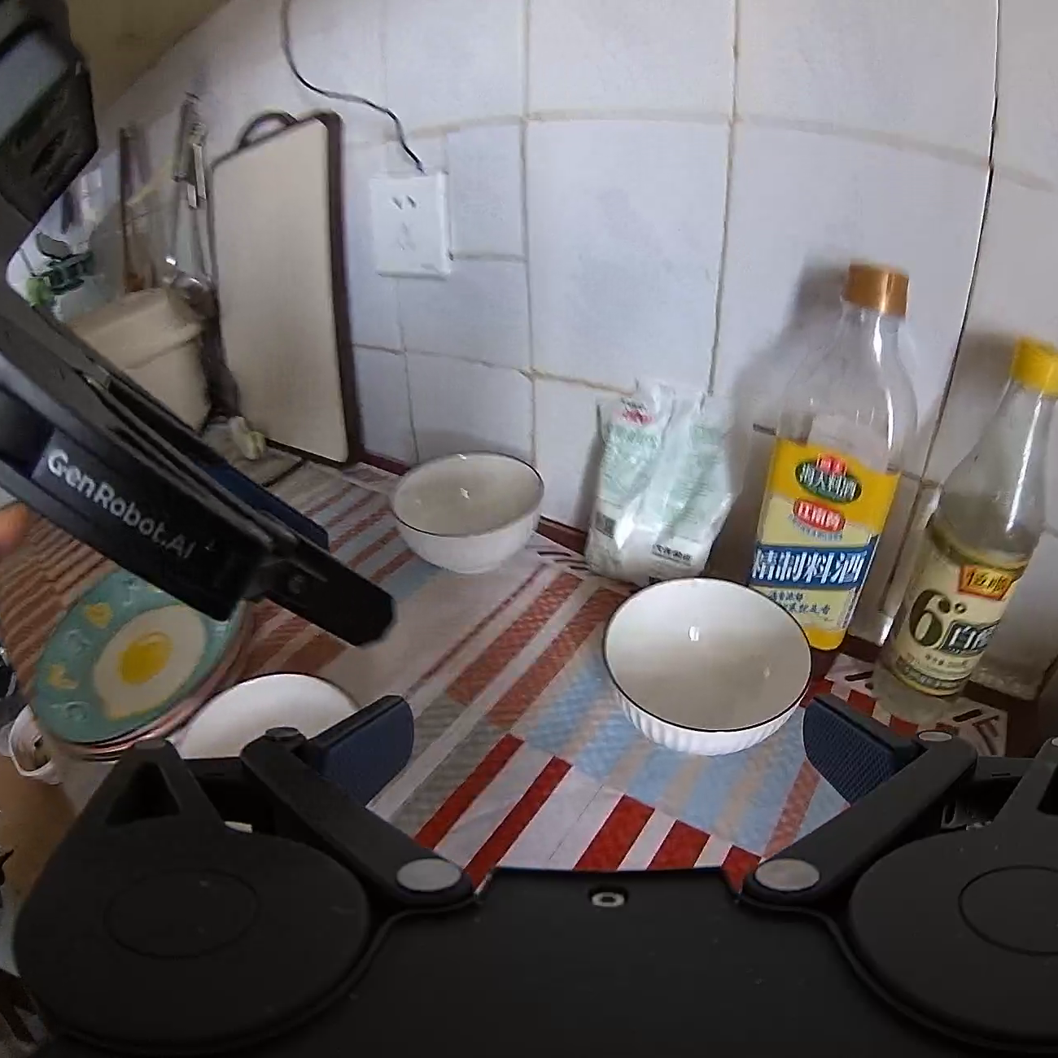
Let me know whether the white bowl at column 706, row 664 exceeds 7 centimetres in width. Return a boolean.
true
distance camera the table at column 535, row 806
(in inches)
Roughly 12.3 inches.
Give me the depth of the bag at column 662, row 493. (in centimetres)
Roughly 41.6 centimetres.
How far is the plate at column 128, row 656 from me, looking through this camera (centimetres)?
The depth is 34.8 centimetres.
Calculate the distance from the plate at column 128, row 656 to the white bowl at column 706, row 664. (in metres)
Straight line: 0.421 metres.
